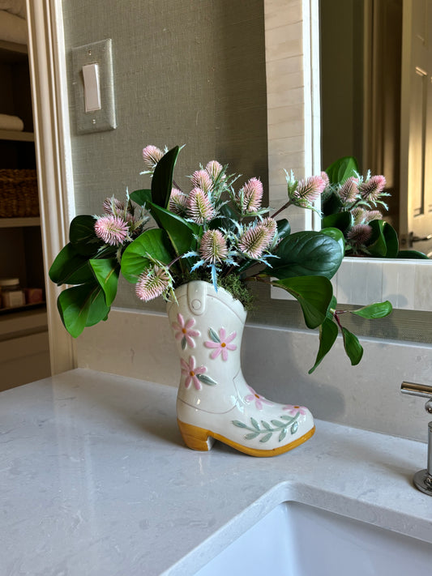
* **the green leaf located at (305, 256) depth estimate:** 78 centimetres
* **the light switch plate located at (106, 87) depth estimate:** 108 centimetres
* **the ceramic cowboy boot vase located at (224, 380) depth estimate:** 82 centimetres
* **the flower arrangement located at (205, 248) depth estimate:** 78 centimetres
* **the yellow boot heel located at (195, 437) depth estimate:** 84 centimetres
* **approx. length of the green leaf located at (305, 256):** 8 centimetres
